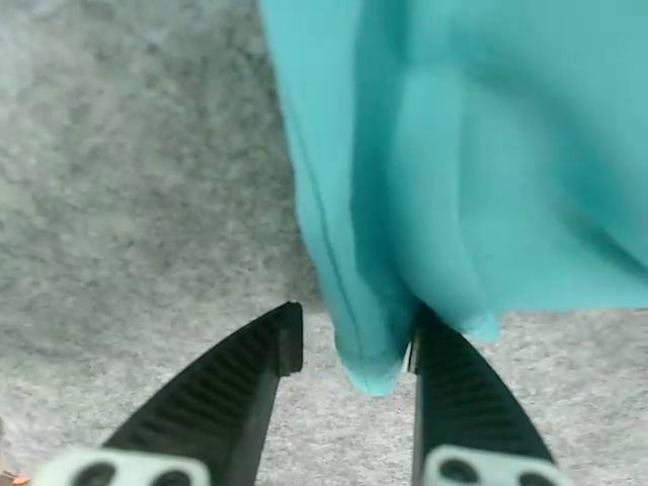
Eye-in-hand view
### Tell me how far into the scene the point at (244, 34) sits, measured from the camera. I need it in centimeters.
8.5 cm

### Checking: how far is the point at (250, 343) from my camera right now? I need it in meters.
0.113 m

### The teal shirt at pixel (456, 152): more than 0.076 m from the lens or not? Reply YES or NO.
YES

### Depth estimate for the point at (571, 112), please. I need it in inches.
3.6 in

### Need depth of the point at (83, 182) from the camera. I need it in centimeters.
10.7 cm

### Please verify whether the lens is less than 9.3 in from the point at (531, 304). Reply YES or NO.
YES

